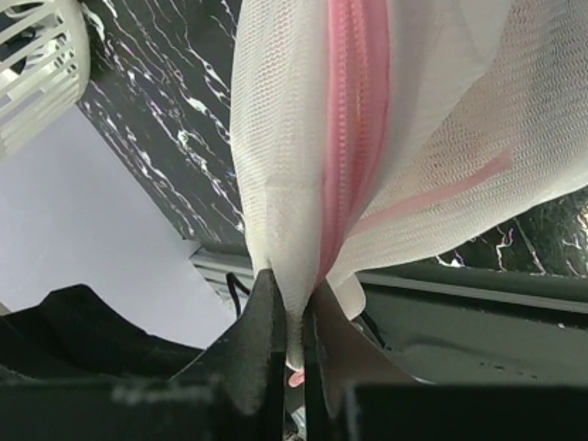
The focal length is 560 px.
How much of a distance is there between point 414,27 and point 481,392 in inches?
4.17

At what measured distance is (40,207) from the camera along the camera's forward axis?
0.752 meters

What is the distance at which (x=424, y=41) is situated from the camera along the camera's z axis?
128 millimetres

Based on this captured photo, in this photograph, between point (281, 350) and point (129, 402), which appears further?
point (281, 350)

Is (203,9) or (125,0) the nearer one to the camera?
(203,9)

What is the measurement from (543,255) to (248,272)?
17.34 inches

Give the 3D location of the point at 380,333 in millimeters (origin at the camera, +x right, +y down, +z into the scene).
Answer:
(86, 113, 555)

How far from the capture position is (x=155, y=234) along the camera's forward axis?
2.770 ft

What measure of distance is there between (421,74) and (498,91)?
46 mm

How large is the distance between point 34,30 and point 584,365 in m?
0.520

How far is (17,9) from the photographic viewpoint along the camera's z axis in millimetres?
463

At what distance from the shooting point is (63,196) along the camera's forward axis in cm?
76.6

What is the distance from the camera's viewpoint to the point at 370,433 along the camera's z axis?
0.107ft

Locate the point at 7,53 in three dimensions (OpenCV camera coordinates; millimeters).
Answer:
(-255, -149, 493)

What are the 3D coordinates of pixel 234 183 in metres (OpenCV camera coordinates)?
(-0.060, -0.037, 0.562)

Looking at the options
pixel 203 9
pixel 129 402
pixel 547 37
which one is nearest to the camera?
pixel 129 402

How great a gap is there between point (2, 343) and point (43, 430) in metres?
0.186

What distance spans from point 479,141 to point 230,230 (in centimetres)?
51.2

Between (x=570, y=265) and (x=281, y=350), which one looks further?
(x=570, y=265)

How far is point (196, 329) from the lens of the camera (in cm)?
89.3

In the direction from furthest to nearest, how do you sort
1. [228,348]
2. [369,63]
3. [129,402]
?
[369,63]
[228,348]
[129,402]

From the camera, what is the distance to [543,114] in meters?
0.170

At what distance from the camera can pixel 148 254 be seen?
84.1 cm
